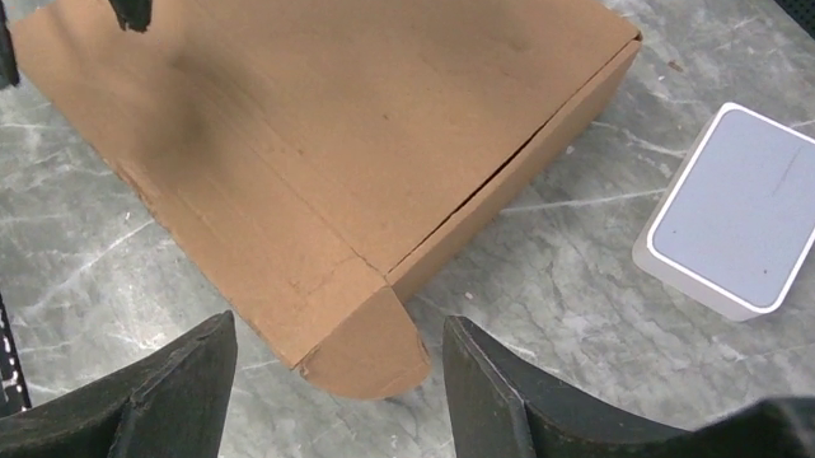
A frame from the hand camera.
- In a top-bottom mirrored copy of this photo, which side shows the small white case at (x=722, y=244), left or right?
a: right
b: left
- a
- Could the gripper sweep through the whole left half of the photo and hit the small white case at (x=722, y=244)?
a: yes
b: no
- b
